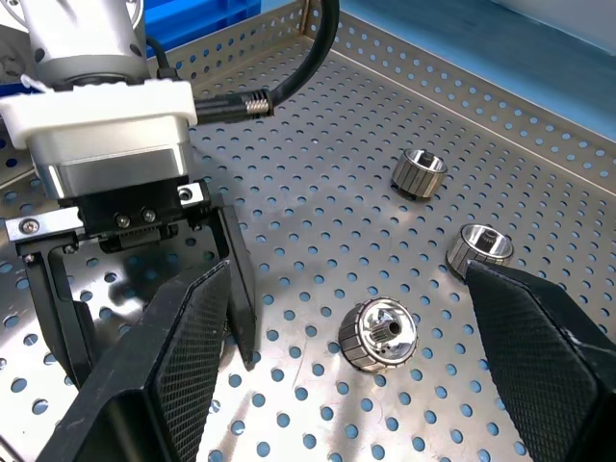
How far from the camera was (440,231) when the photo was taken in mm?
277

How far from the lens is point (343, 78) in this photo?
37.6 centimetres

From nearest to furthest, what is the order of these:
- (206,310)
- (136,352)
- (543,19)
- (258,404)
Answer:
1. (136,352)
2. (206,310)
3. (258,404)
4. (543,19)

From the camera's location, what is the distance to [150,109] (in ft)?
0.41

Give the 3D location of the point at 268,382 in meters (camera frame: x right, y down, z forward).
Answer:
(-0.018, 0.073, 0.185)

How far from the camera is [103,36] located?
0.445 feet

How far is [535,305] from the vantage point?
0.07 m

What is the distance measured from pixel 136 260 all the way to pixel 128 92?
0.12 m

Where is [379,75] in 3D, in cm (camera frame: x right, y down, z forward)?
(7.8, -16.4, 39.4)

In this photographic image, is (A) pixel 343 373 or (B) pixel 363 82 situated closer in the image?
(A) pixel 343 373

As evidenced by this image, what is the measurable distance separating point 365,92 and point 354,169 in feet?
0.37

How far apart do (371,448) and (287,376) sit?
0.166 feet

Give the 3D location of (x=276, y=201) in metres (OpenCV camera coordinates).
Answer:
(-0.019, -0.021, 0.261)

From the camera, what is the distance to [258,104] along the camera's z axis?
0.16 m

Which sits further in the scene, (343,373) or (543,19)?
(543,19)

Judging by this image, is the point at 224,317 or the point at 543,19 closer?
the point at 224,317

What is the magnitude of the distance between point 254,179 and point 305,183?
0.121ft

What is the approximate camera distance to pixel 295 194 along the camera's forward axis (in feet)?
0.88

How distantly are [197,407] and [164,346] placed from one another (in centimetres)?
1.9

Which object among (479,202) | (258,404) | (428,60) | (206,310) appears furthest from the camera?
(428,60)

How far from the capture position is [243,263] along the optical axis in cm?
18.6

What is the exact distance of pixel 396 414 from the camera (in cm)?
18.8

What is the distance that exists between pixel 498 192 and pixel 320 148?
0.15 m
